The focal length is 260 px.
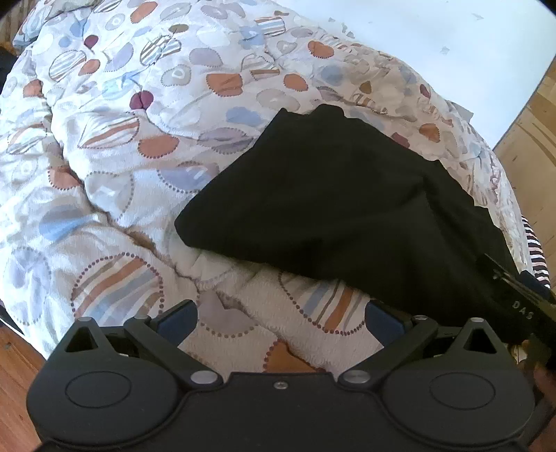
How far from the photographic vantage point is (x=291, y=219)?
222mm

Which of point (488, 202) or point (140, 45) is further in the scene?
point (488, 202)

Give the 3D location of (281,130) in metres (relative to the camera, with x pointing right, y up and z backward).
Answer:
(0.001, 0.135, -0.301)

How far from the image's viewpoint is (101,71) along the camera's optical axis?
0.304 metres

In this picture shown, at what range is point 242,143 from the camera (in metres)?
0.282

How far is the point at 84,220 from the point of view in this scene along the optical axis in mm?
192

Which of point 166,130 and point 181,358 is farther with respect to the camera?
point 166,130

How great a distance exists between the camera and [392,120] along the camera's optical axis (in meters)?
0.465

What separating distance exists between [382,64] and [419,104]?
0.434ft

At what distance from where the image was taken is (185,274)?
0.204 meters

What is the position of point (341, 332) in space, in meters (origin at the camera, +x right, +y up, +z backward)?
(0.046, -0.069, -0.183)

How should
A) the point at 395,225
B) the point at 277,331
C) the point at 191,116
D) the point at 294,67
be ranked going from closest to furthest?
the point at 277,331 → the point at 395,225 → the point at 191,116 → the point at 294,67

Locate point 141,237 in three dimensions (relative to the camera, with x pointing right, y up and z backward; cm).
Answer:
(-12.4, 0.2, -20.9)

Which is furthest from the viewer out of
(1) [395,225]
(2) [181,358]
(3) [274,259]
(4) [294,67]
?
(4) [294,67]

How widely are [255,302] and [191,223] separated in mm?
77

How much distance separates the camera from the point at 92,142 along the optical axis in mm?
229

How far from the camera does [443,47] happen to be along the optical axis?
893 millimetres

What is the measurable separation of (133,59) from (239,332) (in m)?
0.449

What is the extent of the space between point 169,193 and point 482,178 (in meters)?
0.692

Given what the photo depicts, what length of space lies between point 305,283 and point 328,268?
0.022 meters

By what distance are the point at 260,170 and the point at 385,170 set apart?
172 mm

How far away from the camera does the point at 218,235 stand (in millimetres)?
196

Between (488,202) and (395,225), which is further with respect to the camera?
(488,202)
